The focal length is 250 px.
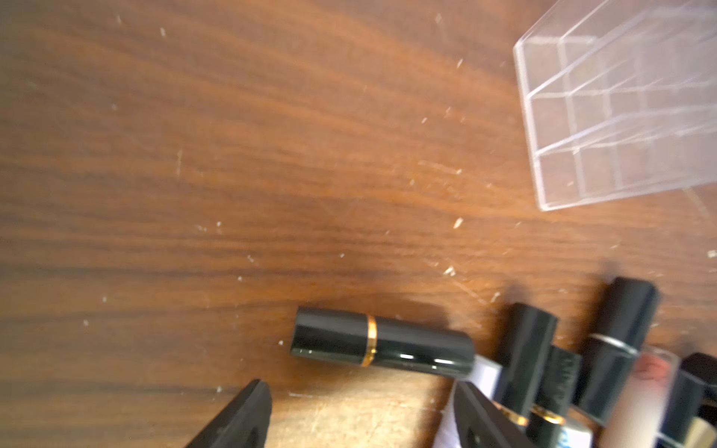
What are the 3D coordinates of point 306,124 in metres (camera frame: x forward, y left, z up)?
(0.117, 0.024, 0.052)

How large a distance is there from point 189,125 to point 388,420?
0.503 feet

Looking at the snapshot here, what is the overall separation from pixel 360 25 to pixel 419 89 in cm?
4.0

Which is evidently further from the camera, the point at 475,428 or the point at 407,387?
the point at 407,387

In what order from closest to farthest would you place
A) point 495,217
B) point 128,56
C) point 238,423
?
point 238,423
point 128,56
point 495,217

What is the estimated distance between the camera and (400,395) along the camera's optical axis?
0.124 meters

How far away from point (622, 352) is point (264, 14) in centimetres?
23.7

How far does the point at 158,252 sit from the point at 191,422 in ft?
0.219

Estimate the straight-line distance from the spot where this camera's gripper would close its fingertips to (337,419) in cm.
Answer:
3.5

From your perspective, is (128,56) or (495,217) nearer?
(128,56)

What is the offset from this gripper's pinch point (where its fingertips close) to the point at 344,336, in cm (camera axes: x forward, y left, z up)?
(0.8, 0.6, 1.5)

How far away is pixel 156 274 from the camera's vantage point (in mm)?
102

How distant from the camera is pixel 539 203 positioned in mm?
143

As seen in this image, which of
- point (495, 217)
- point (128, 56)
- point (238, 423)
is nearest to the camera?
point (238, 423)

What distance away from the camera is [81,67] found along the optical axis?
9.8 cm

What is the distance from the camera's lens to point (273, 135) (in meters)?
0.113

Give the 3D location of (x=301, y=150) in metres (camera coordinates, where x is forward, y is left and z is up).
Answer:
(0.116, 0.026, 0.040)

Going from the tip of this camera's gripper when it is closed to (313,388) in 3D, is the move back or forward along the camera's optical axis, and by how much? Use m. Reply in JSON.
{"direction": "forward", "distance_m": 0.019}

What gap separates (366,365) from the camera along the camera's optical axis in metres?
0.107

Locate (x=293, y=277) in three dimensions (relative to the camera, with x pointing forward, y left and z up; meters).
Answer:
(0.114, 0.030, -0.014)

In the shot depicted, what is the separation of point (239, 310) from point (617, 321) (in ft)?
0.642

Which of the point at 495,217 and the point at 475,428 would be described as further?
the point at 495,217

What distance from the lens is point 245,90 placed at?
4.37 inches

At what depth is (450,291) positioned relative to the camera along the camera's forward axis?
0.429ft

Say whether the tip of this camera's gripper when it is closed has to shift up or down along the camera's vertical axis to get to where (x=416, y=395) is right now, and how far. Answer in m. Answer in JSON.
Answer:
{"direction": "down", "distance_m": 0.020}

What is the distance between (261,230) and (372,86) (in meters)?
0.085

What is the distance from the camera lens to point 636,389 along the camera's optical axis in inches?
5.65
